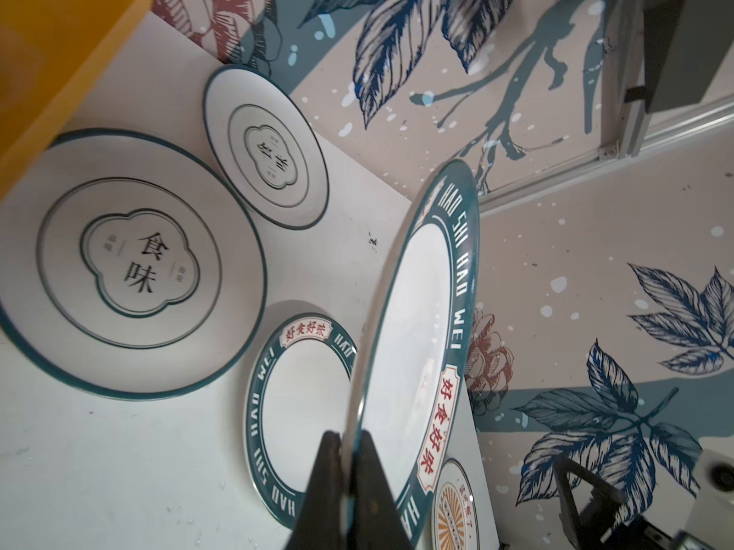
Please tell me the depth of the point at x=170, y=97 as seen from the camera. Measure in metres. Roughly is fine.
around 0.26 metres
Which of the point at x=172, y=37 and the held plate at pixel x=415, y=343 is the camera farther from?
the point at x=172, y=37
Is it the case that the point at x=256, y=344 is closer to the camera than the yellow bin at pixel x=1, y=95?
no
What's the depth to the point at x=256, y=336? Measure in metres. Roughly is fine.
around 0.28 metres
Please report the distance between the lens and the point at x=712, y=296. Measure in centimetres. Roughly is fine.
around 59 centimetres
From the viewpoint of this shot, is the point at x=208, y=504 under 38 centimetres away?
yes
